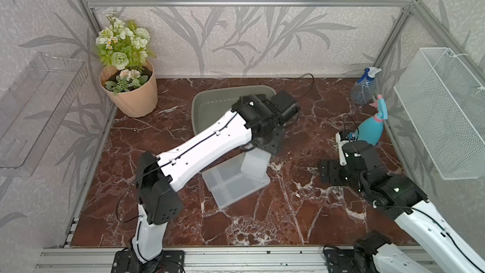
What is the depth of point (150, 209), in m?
0.485
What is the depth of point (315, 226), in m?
0.822
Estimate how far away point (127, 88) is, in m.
0.957
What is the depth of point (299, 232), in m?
0.812
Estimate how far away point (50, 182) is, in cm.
81.8
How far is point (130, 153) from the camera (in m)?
0.985
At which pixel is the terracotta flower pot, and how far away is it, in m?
(137, 102), 0.979 m
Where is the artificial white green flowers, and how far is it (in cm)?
(122, 48), 92.4 cm
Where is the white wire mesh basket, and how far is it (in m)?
(468, 137), 0.619 m
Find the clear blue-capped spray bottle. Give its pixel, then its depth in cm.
(362, 92), 116.4 cm
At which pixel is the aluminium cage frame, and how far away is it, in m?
(49, 264), 0.763 m
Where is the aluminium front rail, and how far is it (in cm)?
(205, 267), 75.7 cm
